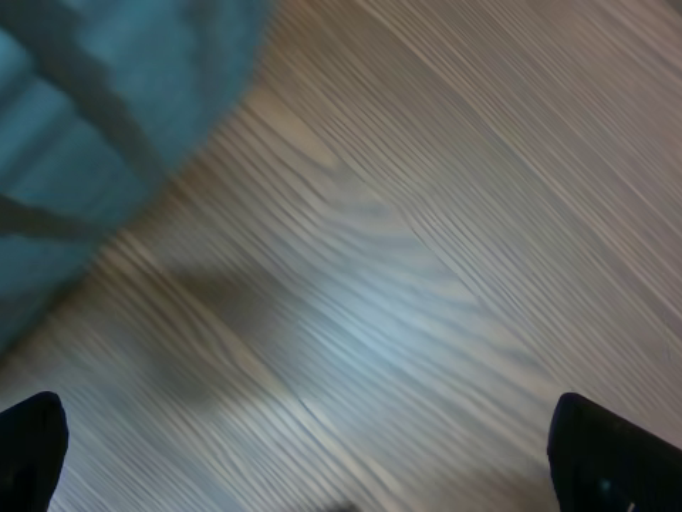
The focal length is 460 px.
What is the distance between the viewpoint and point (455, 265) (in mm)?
306

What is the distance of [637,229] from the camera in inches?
13.26

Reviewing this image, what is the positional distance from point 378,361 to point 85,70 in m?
0.24

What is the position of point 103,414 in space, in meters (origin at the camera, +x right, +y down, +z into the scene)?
(-0.137, 0.091, 0.254)

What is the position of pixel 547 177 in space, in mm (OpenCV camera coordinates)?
(139, -53, 324)

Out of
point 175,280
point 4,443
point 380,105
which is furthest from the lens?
point 380,105

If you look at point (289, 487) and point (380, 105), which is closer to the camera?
point (289, 487)

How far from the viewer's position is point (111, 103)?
0.378ft

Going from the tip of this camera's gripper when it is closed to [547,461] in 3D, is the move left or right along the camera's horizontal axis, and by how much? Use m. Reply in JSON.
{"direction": "right", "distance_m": 0.049}

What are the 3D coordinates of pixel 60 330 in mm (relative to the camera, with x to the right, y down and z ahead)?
(-162, 43, 252)

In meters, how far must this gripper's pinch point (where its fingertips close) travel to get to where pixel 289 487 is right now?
0.21

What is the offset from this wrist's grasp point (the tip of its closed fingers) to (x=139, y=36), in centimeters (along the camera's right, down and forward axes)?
(-3.7, -8.5, 0.8)

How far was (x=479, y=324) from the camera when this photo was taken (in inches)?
12.10

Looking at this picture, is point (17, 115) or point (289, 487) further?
point (289, 487)

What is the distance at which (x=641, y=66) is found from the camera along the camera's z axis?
345mm

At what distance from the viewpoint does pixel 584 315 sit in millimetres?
324

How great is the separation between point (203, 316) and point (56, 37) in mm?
209

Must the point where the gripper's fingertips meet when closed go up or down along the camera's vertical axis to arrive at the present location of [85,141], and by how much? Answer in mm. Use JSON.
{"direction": "up", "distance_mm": 65}

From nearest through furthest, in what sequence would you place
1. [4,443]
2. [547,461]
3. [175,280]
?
[4,443], [547,461], [175,280]

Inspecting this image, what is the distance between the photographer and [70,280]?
255mm

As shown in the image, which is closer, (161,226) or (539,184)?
(161,226)

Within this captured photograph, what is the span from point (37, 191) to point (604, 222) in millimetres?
338

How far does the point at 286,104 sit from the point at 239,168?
0.167 feet

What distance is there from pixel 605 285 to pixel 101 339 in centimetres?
32.8

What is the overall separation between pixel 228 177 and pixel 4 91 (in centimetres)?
20.4

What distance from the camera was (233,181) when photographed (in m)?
0.28

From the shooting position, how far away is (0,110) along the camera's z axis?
3.09 inches
